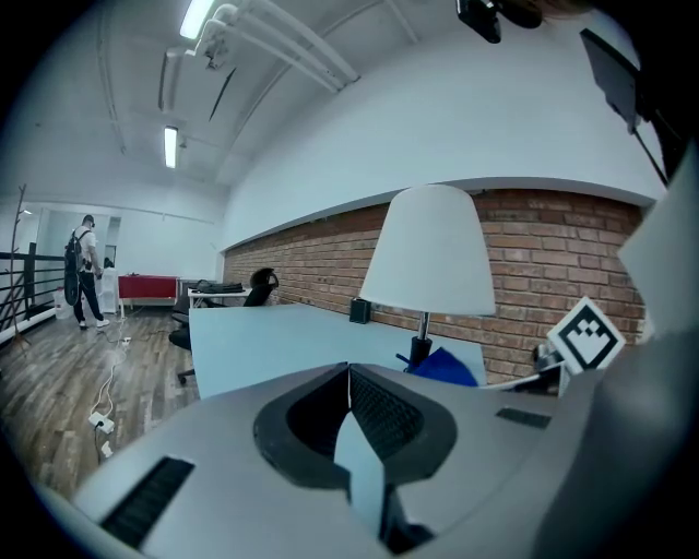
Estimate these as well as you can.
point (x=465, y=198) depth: 18.9 centimetres
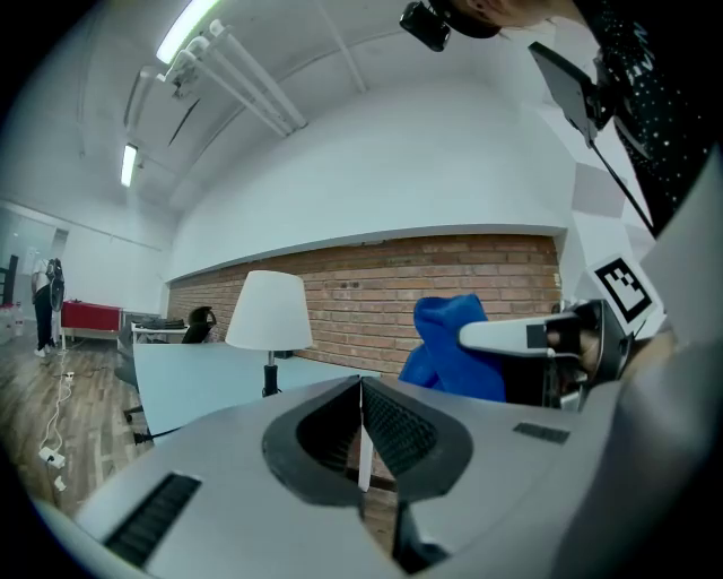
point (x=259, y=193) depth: 125.9 centimetres
